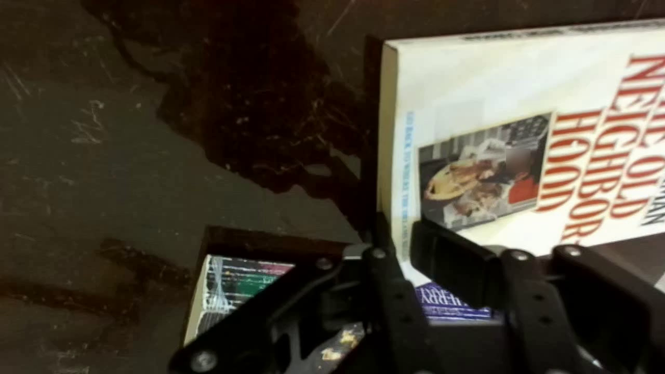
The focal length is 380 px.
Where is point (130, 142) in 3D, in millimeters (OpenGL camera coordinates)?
(-73, 17, -135)

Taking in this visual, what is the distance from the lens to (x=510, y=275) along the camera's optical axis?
0.361 ft

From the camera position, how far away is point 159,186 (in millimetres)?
146

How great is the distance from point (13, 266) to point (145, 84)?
0.301 ft

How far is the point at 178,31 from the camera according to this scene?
4.79 inches

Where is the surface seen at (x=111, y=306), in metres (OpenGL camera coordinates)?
(-0.099, -0.052, -0.169)

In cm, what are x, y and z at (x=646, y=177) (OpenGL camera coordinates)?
(14.0, 0.6, -17.2)

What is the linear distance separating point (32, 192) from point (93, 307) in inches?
2.34

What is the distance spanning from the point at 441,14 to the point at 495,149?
54mm

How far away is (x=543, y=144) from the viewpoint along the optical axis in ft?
0.497

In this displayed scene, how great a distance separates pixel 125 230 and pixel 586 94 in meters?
0.186

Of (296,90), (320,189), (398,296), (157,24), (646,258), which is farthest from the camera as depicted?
(646,258)

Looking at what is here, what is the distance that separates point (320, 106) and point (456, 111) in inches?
1.97

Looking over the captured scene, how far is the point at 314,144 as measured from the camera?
6.02 inches

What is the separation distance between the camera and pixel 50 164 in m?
0.133

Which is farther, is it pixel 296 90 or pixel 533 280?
pixel 296 90

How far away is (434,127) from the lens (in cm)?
13.8

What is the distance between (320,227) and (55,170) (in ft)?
0.338

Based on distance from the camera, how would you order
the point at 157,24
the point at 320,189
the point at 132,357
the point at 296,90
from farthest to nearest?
1. the point at 132,357
2. the point at 320,189
3. the point at 296,90
4. the point at 157,24

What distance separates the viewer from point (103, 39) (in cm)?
11.8

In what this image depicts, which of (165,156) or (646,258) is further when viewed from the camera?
(646,258)

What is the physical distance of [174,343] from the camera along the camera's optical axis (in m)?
0.189

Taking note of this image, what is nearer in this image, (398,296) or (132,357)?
(398,296)
